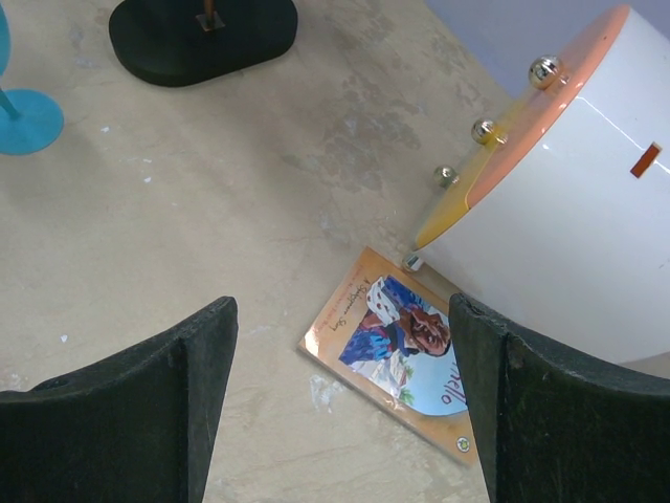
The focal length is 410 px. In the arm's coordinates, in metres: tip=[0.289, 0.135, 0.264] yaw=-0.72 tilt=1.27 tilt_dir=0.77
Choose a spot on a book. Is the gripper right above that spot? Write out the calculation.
Book: pixel (380, 334)
Going straight down, the gripper lands at: (274, 371)
Error right in the image ≈ 0.101 m
Error up in the image ≈ 0.037 m
Image right, in the arm's axes = (cos(yaw), sin(yaw)) = (cos(-0.72), sin(-0.72)) = (0.752, -0.659)
Image up, in the arm's axes = (-sin(yaw), cos(yaw)) = (0.659, 0.752)
Move = error right × image right + error up × image up = 0.101 × (0.752, -0.659) + 0.037 × (0.659, 0.752) = (0.100, -0.039) m
Target = tip + move = (0.289, 0.135) + (0.100, -0.039) = (0.389, 0.096) m
Length of the move = √(0.100² + (-0.039)²) = 0.107 m
Lined up (within 0.02 m)? 0.107 ≥ 0.02, so no
